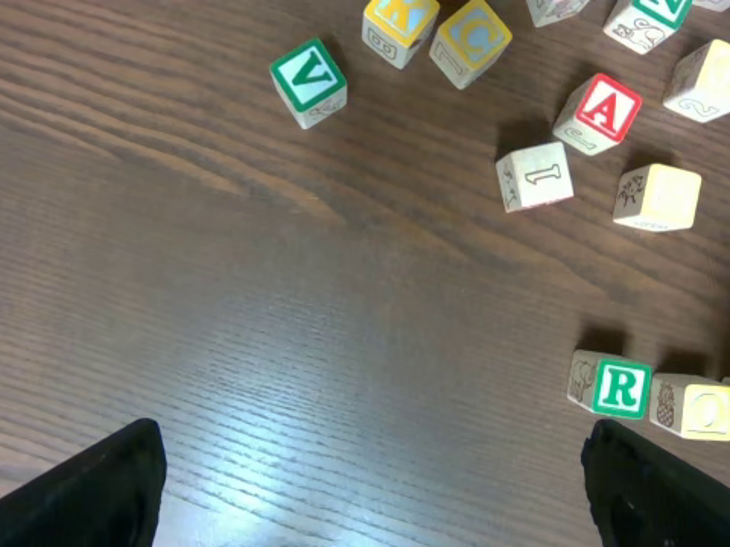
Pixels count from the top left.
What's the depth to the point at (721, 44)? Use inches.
Around 10.3 in.

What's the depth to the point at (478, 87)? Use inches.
Around 11.3 in.

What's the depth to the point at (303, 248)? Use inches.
Around 11.2 in.

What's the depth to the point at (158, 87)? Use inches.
Around 11.1 in.

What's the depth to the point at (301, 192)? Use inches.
Around 11.2 in.

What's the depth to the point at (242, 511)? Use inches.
Around 11.2 in.

